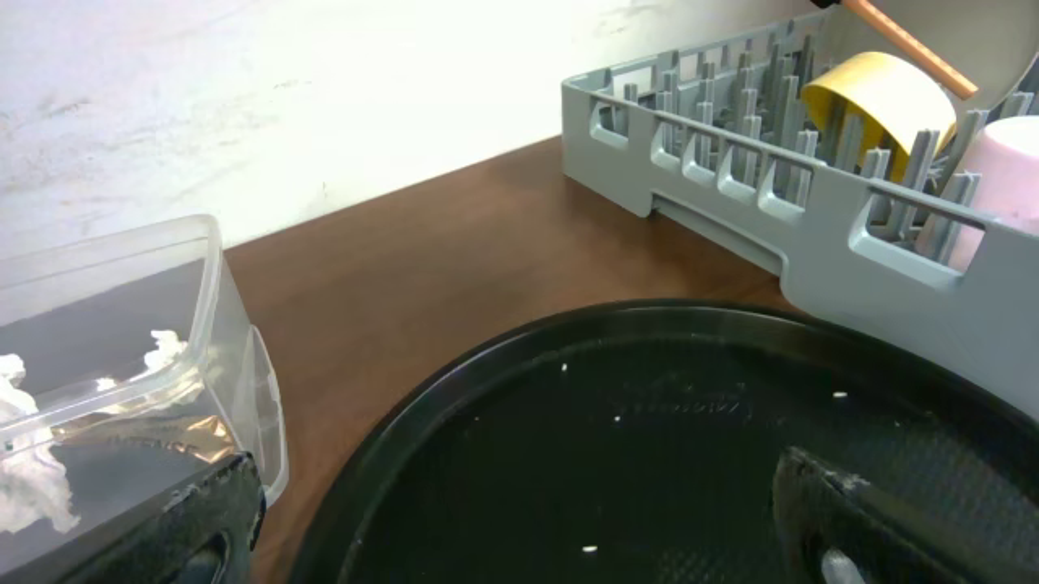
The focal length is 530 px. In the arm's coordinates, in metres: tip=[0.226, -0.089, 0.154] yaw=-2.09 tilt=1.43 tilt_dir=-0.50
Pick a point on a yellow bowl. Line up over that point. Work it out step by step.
Yellow bowl: at (888, 91)
Going straight down, the gripper lands: below the image
Offset right in the image ~ 0.272 m
Offset up in the image ~ 0.352 m
Image right, in the arm's axes = (cos(yaw), sin(yaw)) = (cos(-2.09), sin(-2.09)) = (-0.496, -0.868)
Image up, in the arm's axes = (-sin(yaw), cos(yaw)) = (0.868, -0.496)
Move = offset right * image right + offset up * image up = 0.272 * (-0.496, -0.868) + 0.352 * (0.868, -0.496) = (0.171, -0.411) m
Goal = tip + move = (0.226, -0.089) + (0.171, -0.411) = (0.397, -0.500) m
Distance to move = sqrt(0.171**2 + (-0.411)**2) = 0.445 m
Lined up before moving (within 0.02 m)? 0.445 >= 0.02, so no
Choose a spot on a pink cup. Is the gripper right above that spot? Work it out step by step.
Pink cup: at (1000, 154)
Going straight down, the gripper lands: below the image
Offset right in the image ~ 0.275 m
Offset up in the image ~ 0.239 m
Image right, in the arm's axes = (cos(yaw), sin(yaw)) = (cos(-2.09), sin(-2.09)) = (-0.496, -0.868)
Image up, in the arm's axes = (-sin(yaw), cos(yaw)) = (0.868, -0.496)
Move = offset right * image right + offset up * image up = 0.275 * (-0.496, -0.868) + 0.239 * (0.868, -0.496) = (0.071, -0.357) m
Goal = tip + move = (0.226, -0.089) + (0.071, -0.357) = (0.297, -0.446) m
Distance to move = sqrt(0.071**2 + (-0.357)**2) = 0.364 m
Lined up (within 0.02 m)? 0.364 >= 0.02, so no
